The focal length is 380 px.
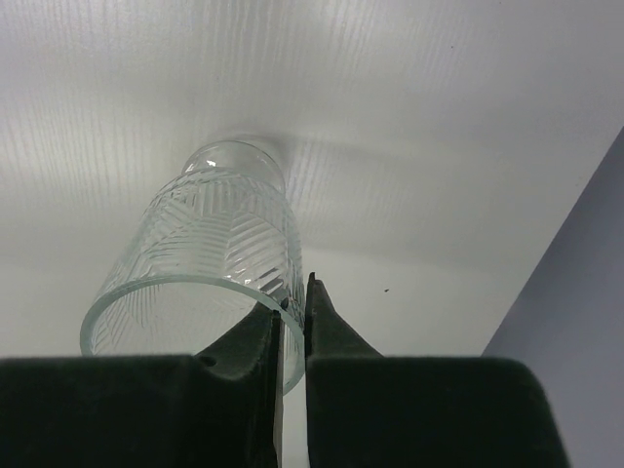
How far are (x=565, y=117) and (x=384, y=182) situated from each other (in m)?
0.106

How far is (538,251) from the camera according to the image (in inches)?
10.24

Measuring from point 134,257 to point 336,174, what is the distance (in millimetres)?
133

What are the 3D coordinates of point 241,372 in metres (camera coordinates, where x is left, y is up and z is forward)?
(0.012, -0.023, 0.063)

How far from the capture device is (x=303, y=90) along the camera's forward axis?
0.194 m

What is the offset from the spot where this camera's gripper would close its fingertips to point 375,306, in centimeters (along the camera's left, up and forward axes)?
(-5.0, -3.1, 12.8)

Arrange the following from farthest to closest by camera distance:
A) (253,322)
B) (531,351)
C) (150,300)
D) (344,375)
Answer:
1. (531,351)
2. (150,300)
3. (253,322)
4. (344,375)

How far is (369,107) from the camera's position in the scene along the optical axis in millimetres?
201

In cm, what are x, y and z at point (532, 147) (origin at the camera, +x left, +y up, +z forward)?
(-12.6, 5.1, 21.9)

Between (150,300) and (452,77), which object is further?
(452,77)

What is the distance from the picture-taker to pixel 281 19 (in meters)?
0.177

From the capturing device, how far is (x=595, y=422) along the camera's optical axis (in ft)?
0.805

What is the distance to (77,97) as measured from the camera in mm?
189

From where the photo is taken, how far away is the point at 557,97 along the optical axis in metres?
0.204

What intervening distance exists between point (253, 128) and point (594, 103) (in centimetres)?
18.7

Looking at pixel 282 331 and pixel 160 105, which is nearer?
pixel 282 331

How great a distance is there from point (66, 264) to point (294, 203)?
0.151m

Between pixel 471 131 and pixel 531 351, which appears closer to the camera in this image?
pixel 471 131

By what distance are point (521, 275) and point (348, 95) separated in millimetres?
180

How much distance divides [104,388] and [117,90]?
0.195m

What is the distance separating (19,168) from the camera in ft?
0.674

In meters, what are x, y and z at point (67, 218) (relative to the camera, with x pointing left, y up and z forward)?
(0.145, 0.010, 0.223)

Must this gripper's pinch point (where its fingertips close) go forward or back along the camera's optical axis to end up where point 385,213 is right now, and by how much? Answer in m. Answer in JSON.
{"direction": "forward", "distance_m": 0.086}

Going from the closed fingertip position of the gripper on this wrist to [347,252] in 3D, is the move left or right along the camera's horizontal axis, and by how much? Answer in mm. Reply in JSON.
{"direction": "right", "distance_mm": 27}

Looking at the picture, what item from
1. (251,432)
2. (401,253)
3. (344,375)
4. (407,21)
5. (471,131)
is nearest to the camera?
(344,375)

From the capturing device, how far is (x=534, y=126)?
8.35 inches

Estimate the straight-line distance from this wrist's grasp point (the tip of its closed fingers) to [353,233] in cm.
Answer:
10.0
